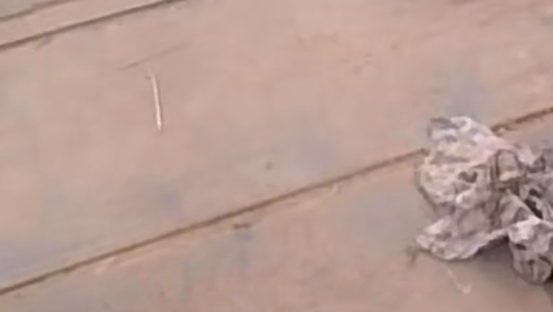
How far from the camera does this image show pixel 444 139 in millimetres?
1335

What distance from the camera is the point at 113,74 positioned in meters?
1.503

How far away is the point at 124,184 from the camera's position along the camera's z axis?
1329 mm

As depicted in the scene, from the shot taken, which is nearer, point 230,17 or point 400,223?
point 400,223

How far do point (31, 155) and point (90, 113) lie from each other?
118mm

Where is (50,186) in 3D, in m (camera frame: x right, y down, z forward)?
(-0.344, 0.046, 1.343)

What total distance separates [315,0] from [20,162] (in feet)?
1.968

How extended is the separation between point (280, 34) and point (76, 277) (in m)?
0.568

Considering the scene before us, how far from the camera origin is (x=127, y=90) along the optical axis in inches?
57.82

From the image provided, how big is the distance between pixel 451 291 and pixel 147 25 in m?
0.763

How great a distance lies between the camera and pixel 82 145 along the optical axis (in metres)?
1.391

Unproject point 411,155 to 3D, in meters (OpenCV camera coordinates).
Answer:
(0.205, -0.001, 1.315)

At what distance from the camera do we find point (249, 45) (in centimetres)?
151.2

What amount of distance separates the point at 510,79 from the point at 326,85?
0.306 m

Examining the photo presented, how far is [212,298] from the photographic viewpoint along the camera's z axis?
1170 mm

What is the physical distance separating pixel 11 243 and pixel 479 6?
0.901m

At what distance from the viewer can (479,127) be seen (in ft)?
4.440

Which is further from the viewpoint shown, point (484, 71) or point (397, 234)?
point (484, 71)

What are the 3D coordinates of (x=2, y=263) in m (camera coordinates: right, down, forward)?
(-0.392, 0.154, 1.264)

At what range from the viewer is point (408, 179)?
1.281 meters

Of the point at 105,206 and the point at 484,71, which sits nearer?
the point at 105,206
